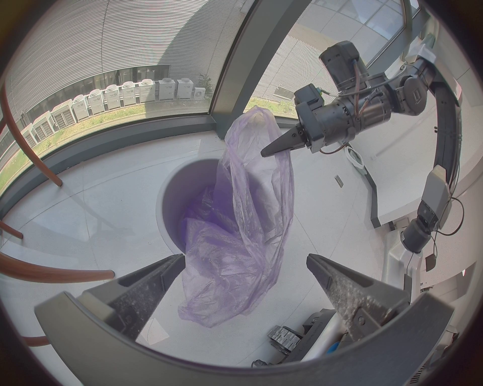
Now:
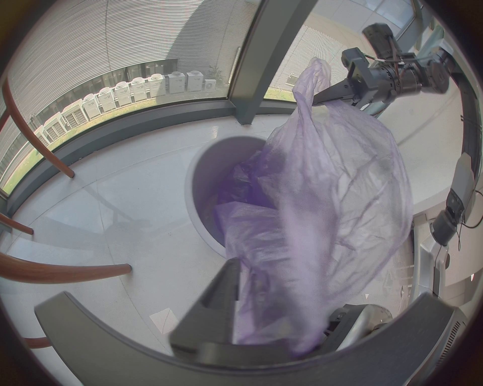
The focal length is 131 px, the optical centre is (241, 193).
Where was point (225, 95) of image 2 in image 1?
[207, 110]
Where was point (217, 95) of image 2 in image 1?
[200, 110]
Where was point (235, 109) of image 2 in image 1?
[215, 124]
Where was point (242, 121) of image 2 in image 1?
[222, 136]
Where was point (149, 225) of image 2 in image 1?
[131, 234]
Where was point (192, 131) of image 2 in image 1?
[175, 145]
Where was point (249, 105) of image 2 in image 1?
[229, 121]
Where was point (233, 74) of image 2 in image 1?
[215, 89]
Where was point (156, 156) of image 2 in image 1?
[140, 169]
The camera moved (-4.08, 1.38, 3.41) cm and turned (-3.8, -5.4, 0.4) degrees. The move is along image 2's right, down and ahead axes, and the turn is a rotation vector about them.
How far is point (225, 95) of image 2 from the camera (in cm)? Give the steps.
Match in image 1: (207, 110)
Lens distortion: too large to triangulate
Depth ≈ 56.1 cm
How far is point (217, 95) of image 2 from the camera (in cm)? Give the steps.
Match in image 1: (200, 110)
Lens distortion: too large to triangulate
Depth ≈ 54.7 cm
